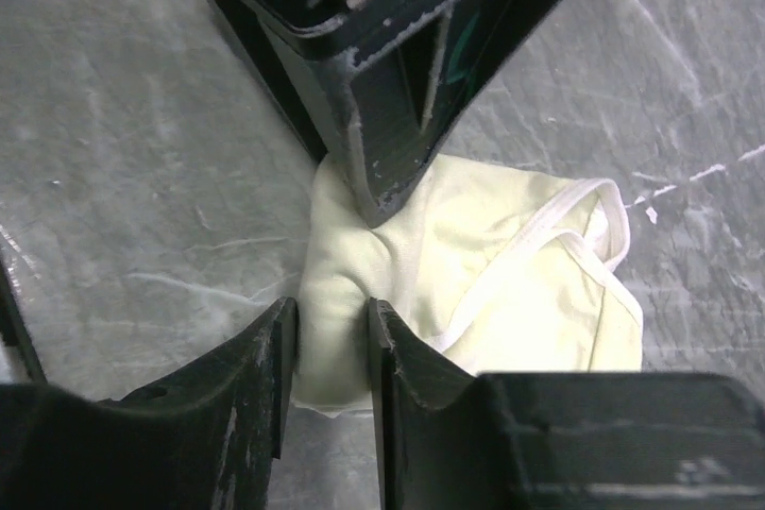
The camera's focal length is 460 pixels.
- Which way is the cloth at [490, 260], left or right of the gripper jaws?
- right
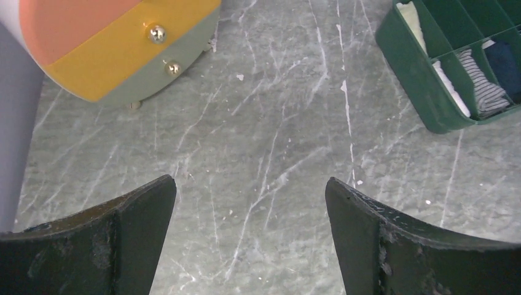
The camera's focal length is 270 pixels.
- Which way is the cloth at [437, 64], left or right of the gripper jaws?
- right
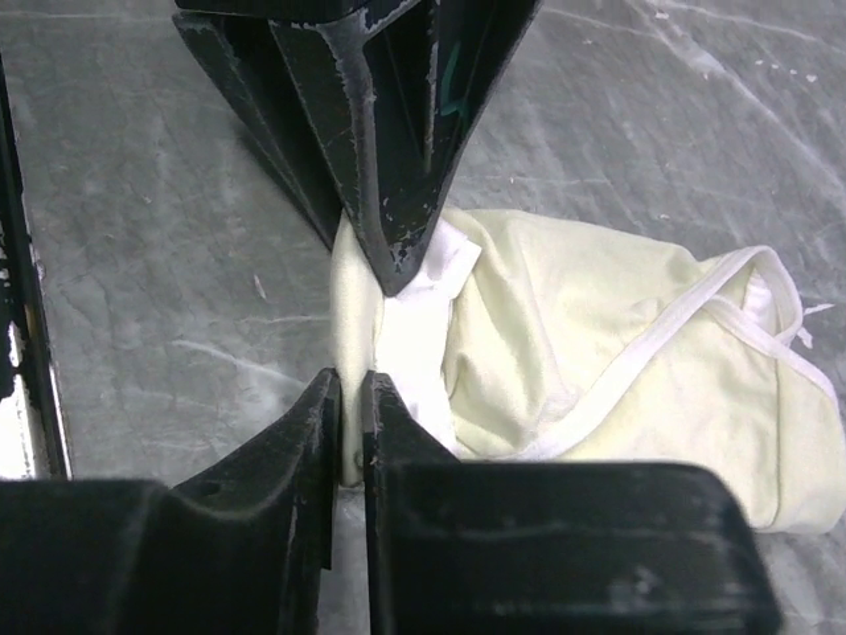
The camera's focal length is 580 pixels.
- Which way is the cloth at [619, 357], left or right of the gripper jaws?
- right
